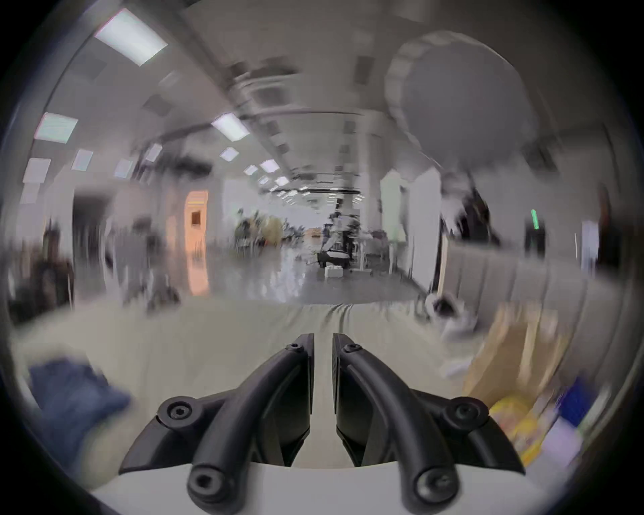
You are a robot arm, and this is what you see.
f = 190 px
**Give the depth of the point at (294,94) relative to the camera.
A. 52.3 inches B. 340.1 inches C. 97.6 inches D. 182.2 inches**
C.

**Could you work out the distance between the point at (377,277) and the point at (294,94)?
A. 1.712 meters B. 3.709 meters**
B.

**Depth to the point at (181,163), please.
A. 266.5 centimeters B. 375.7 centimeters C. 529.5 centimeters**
C.

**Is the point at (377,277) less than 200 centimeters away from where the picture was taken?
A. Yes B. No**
B.

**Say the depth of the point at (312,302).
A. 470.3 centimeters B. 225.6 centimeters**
B.

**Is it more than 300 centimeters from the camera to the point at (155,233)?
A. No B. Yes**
B.

